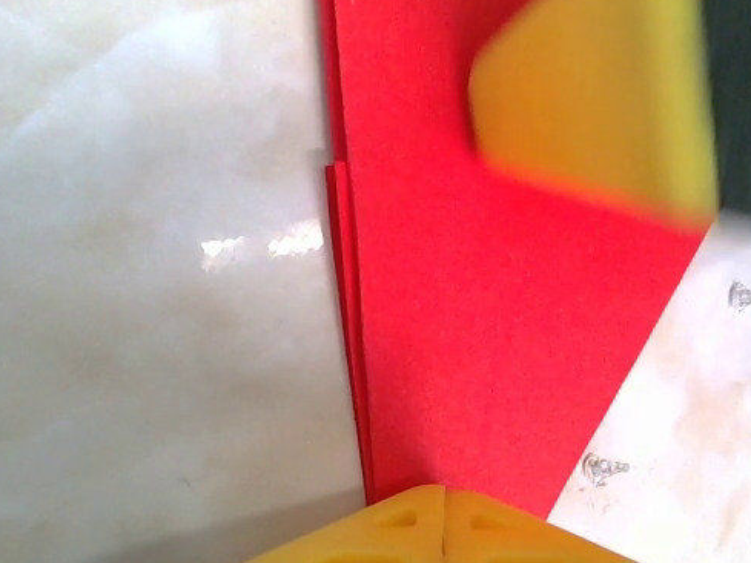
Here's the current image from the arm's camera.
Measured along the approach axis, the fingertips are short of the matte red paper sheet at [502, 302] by 1.9 cm.
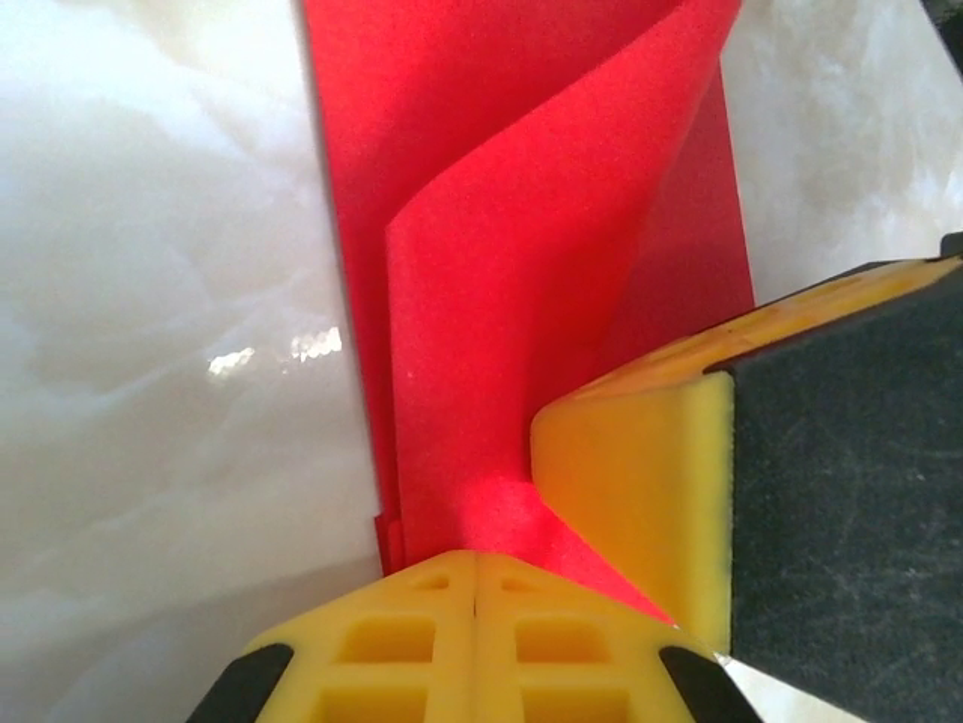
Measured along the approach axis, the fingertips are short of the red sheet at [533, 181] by 3.5 cm.
